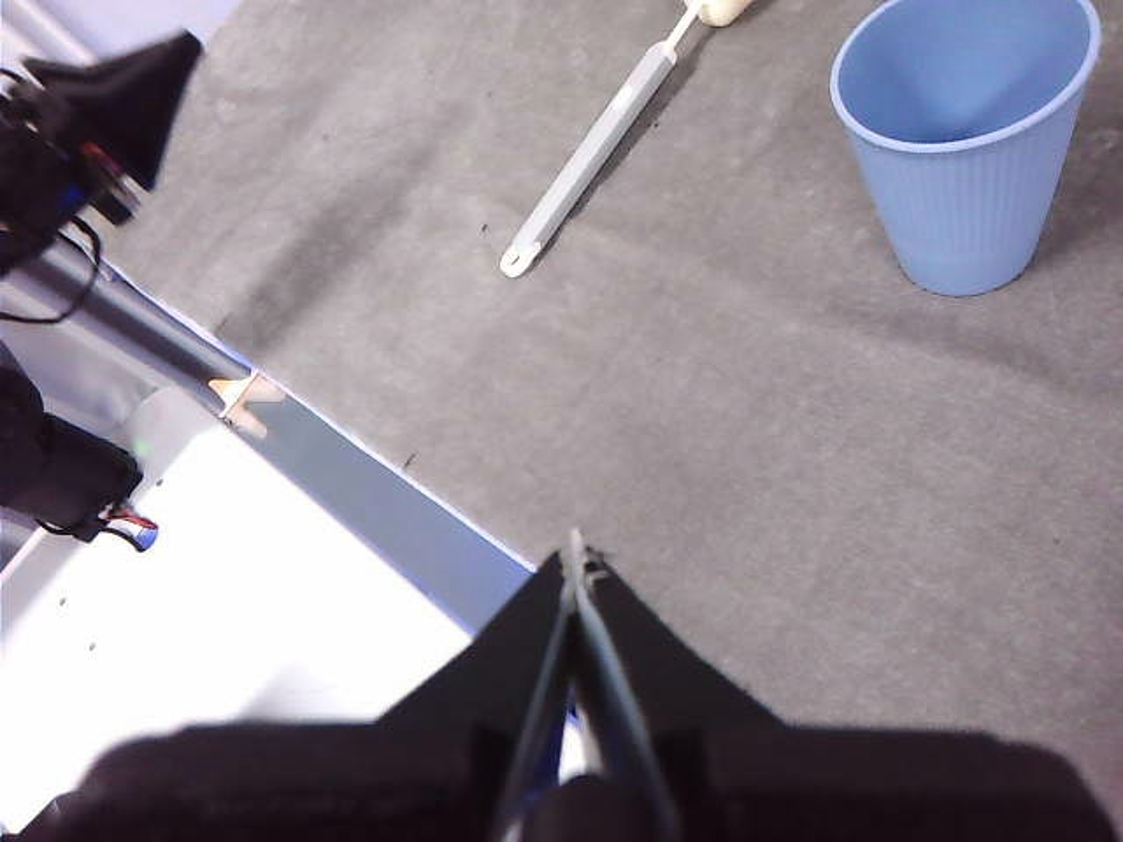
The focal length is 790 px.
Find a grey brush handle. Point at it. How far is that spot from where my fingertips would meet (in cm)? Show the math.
Where the fingertips would meet: at (574, 570), depth ~ 13.4 cm
Grey brush handle: at (657, 62), depth ~ 47.7 cm
Forward = object depth - fingertip depth = 47.7 - 13.4 = 34.3 cm
Right of the fingertips ~ 4.9 cm
Down from the fingertips ~ -24.0 cm
Total distance = sqrt(forward**2 + right**2 + down**2) = sqrt(34.3**2 + 4.9**2 + (-24.0)**2) = 42.1 cm
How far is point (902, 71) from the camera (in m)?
0.301
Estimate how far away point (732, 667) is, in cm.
32.0
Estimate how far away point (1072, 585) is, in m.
0.283
